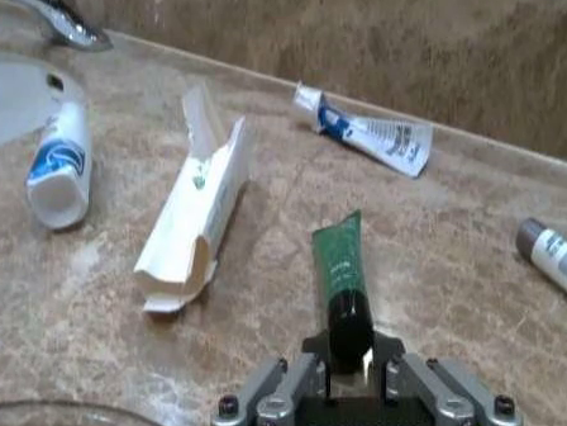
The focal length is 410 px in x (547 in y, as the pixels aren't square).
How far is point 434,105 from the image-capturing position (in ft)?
1.428

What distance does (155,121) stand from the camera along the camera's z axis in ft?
1.513

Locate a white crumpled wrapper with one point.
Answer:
[195, 217]

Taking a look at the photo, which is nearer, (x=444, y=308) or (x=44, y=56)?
(x=444, y=308)

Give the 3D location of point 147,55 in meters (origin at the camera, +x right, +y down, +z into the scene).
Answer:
(-0.199, -0.175, 0.636)

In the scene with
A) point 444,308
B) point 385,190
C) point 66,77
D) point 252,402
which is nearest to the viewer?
point 252,402

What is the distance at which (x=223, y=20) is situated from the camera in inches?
22.62

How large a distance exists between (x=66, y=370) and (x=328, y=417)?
15.8 centimetres

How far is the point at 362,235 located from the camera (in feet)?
0.994

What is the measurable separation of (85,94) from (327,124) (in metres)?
0.311

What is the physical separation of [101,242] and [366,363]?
203 mm

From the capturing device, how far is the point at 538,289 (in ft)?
0.834

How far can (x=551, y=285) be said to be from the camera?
0.840 ft

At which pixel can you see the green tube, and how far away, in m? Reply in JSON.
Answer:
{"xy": [337, 258], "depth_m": 0.245}

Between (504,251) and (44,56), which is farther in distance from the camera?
(44,56)

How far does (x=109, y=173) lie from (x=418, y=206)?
267 mm

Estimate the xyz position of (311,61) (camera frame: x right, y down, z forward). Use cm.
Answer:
(3.6, -14.3, 51.8)

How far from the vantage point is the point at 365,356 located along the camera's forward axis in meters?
0.198

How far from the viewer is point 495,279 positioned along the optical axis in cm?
26.3
